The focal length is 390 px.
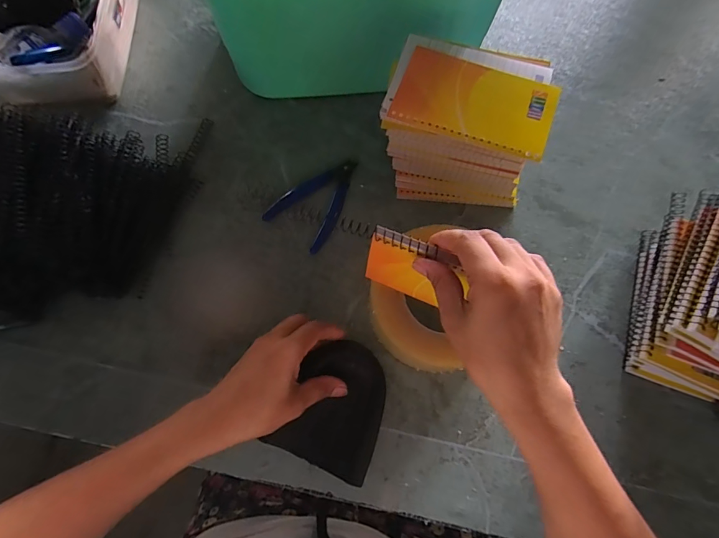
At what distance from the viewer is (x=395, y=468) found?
0.34 metres

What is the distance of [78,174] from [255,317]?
22.0 cm

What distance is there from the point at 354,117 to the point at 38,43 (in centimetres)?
36.0

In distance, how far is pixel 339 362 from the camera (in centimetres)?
35.9

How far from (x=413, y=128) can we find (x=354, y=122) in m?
0.15

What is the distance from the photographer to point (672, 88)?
0.50 metres

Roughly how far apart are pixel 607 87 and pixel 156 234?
574 mm

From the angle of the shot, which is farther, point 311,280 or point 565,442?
point 311,280

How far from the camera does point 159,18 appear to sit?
1.726 feet

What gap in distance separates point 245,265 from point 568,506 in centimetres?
32.9

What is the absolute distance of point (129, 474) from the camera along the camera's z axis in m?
0.27

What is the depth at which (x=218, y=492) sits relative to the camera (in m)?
0.47

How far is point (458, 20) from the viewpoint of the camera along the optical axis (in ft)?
1.30

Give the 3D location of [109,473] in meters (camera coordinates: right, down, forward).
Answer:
(-0.171, 0.140, 0.265)

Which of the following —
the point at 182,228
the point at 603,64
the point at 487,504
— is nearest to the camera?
the point at 487,504

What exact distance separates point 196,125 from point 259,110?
75 mm

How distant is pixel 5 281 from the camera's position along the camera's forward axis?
33.4 centimetres

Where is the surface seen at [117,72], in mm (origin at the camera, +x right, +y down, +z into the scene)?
(-285, -232, 458)

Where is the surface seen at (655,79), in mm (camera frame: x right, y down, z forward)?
(385, -246, 504)

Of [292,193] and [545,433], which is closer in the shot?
[545,433]

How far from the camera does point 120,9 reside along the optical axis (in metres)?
0.47

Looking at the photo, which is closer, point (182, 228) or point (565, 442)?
point (565, 442)

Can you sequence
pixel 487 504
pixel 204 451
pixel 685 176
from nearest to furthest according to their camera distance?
pixel 204 451 < pixel 487 504 < pixel 685 176
